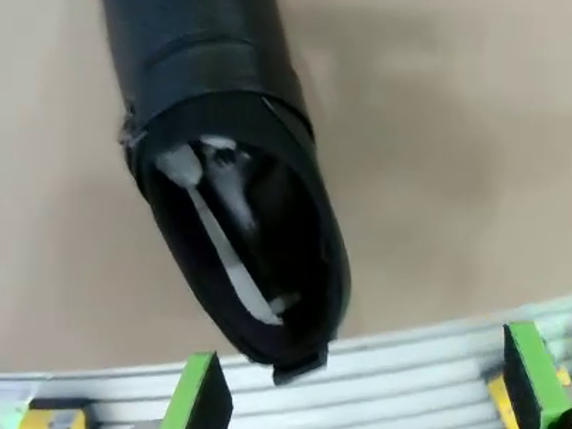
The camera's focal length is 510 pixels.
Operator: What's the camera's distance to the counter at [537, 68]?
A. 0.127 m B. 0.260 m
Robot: B
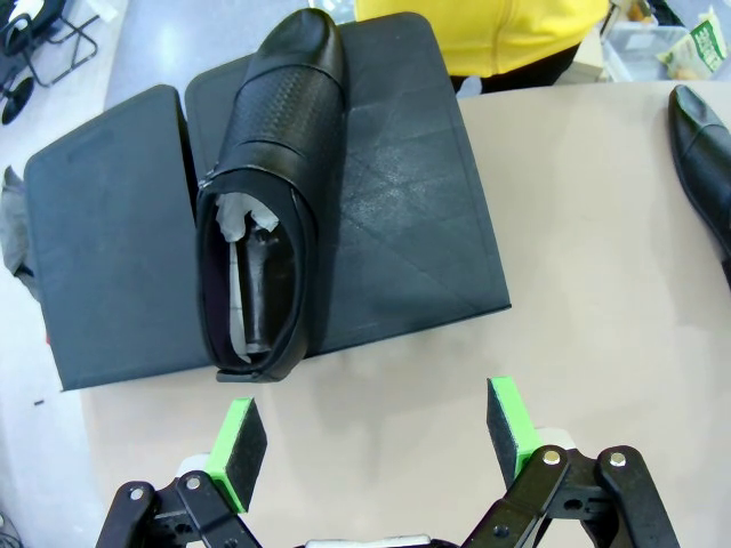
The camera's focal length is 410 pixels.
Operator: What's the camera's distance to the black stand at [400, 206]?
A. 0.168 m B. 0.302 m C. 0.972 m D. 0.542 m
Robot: B
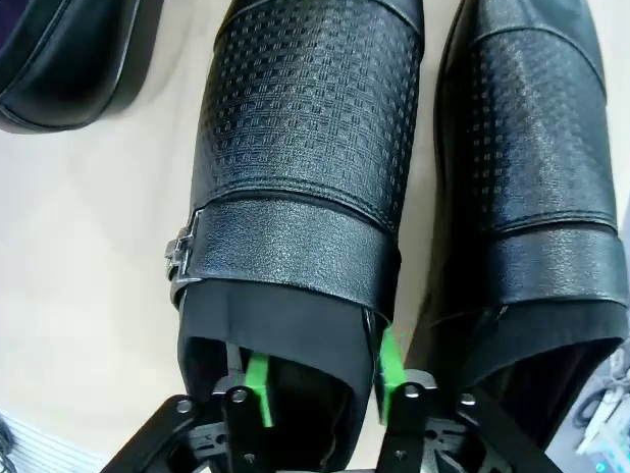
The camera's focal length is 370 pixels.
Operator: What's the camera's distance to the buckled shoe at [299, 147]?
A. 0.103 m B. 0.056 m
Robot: A
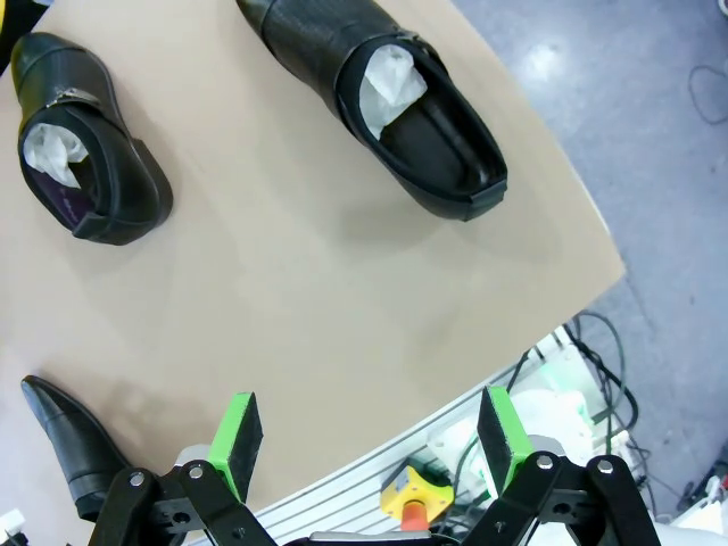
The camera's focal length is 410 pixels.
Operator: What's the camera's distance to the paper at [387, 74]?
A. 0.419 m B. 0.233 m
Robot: B
